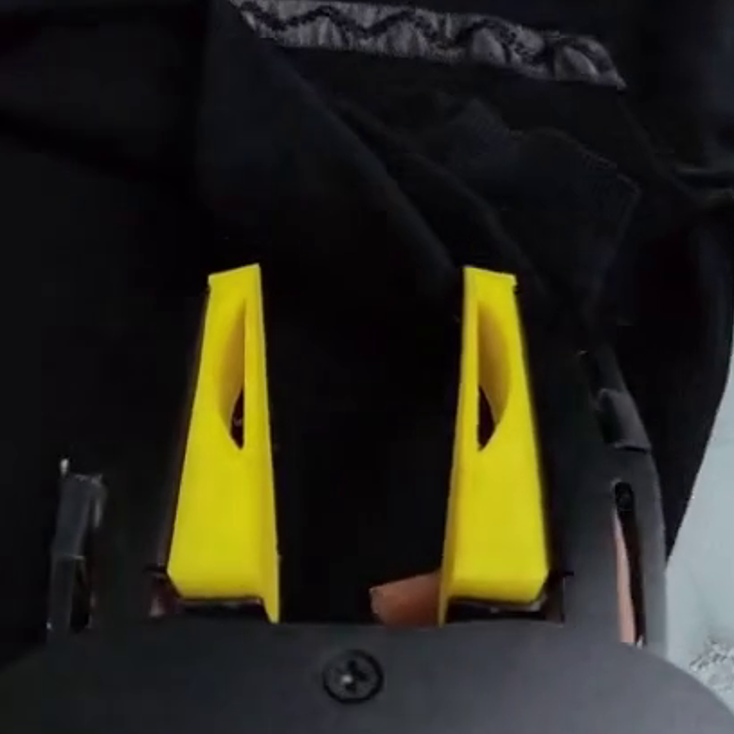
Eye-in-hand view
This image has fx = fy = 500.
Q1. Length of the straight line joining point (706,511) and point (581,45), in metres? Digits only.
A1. 0.23

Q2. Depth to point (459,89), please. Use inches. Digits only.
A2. 8

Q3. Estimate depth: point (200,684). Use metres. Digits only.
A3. 0.05

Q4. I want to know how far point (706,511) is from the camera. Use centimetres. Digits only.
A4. 20

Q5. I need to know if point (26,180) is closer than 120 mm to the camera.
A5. no

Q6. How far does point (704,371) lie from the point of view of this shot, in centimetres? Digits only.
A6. 19

